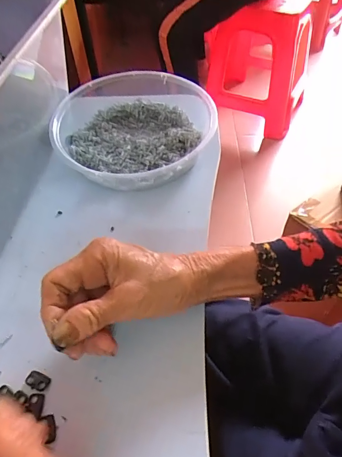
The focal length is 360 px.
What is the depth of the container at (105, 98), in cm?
42.7
